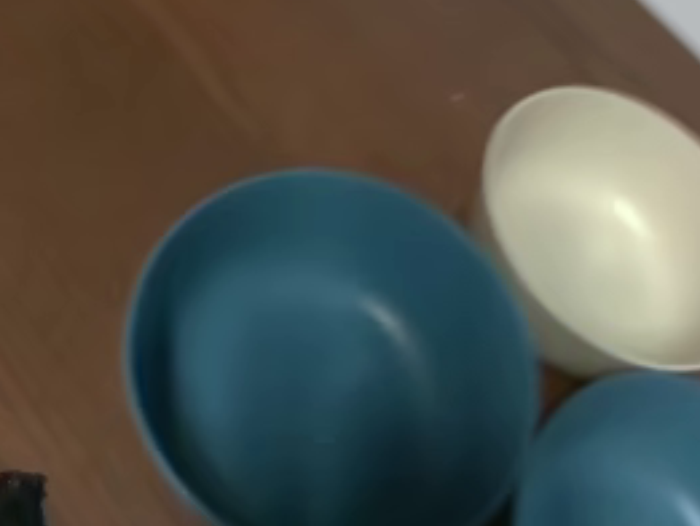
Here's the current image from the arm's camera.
* **the blue bowl located at (331, 360) width across (cm):** 16.8
* **camera depth of the blue bowl located at (331, 360) (cm):** 40.8
